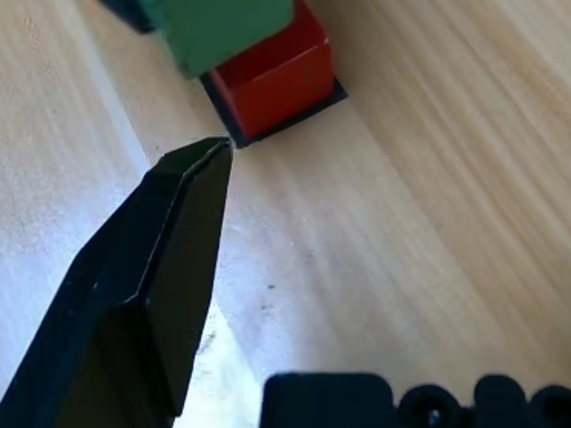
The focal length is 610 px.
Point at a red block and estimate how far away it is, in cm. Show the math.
Pixel: (277, 80)
Edges: (223, 98), (326, 37)
Apparent size = sqrt((326 - 223)**2 + (98 - 37)**2) = 120 px
Actual size ~ 4.1 cm
Depth = focal length * actual size / apparent size = 610 * 4.1 / 120 = 20.8 cm
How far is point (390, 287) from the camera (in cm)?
21.2
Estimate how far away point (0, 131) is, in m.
0.237
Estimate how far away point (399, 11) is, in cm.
26.4
